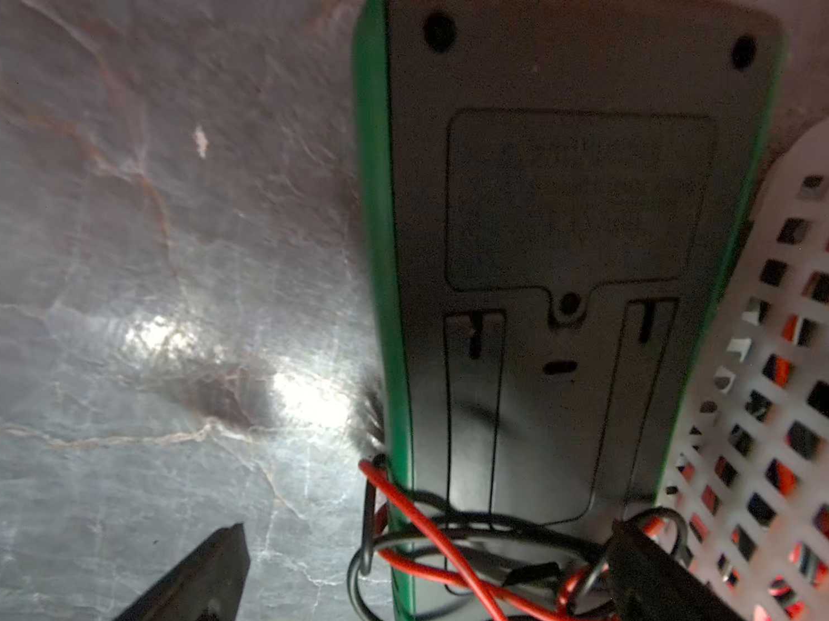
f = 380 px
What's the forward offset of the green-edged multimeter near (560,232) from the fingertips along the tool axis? About 1.6 centimeters
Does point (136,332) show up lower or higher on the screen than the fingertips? Higher
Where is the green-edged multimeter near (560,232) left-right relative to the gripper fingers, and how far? Right: 2.8 centimeters
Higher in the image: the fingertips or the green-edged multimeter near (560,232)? The green-edged multimeter near (560,232)
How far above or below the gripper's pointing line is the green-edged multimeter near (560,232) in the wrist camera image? Up: 7.0 centimeters
